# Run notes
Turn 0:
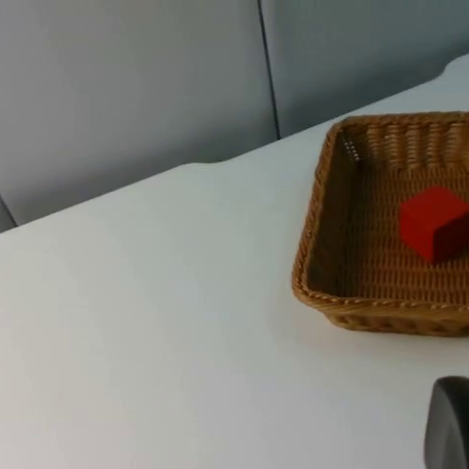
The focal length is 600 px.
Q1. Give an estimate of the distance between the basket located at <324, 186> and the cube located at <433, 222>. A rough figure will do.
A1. Around 122 millimetres.

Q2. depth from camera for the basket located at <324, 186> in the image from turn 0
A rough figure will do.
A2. Around 641 millimetres.

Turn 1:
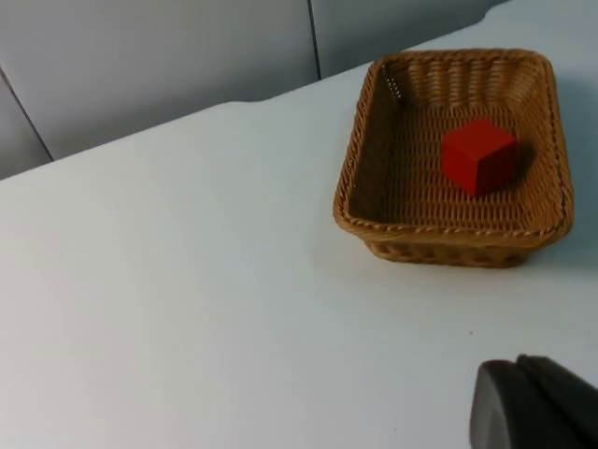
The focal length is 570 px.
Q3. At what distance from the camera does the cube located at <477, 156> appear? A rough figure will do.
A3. Around 540 millimetres.

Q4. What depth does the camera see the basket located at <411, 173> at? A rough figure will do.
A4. Around 615 millimetres.

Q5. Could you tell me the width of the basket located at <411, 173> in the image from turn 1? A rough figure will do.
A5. Around 200 millimetres.

